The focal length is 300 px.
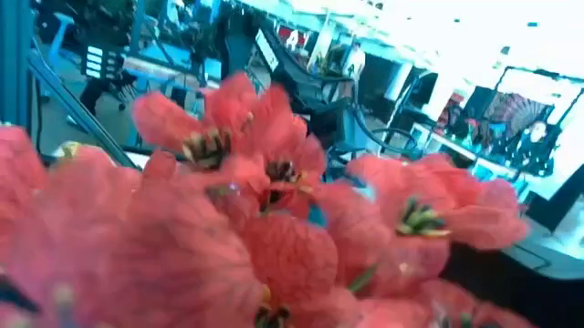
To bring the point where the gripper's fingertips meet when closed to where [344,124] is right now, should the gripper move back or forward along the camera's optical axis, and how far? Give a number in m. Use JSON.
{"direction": "forward", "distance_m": 0.282}

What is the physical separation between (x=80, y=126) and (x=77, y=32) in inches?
58.29

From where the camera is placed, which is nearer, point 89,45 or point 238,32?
point 238,32

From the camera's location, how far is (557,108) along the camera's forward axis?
3281 mm

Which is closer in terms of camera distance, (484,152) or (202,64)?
(202,64)

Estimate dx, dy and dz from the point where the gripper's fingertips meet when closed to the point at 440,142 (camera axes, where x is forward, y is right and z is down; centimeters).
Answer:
(350.1, 181.8, -25.2)

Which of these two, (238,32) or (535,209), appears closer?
(238,32)

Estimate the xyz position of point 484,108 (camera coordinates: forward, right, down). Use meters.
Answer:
(3.593, 2.360, -0.644)

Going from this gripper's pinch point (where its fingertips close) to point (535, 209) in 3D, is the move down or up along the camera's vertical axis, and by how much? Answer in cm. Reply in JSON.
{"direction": "down", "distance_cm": 60.1}

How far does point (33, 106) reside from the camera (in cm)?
50.4

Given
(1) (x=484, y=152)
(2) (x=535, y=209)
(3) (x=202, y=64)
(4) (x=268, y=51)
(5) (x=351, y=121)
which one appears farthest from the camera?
(2) (x=535, y=209)

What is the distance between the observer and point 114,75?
170.1 centimetres

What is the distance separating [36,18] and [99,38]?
1464 mm

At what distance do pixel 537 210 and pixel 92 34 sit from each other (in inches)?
197.49

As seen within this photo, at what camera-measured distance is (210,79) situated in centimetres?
182.9

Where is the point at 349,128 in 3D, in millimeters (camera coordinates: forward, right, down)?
(396, 78, -44)

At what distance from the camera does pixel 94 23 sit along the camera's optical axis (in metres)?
1.66

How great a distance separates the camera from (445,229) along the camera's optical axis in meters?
0.08

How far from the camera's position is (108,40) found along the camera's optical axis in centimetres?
170.5

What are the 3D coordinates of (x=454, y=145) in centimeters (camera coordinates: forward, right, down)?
(345.6, 192.3, -19.1)

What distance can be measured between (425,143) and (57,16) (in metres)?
3.72

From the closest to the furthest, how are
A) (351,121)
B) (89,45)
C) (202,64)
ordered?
(351,121) < (89,45) < (202,64)

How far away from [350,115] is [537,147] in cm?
390.5

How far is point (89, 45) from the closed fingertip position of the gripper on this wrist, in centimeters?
200.8

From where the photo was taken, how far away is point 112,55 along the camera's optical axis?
5.440 ft

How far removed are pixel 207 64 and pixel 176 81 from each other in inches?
12.27

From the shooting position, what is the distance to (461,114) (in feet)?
12.19
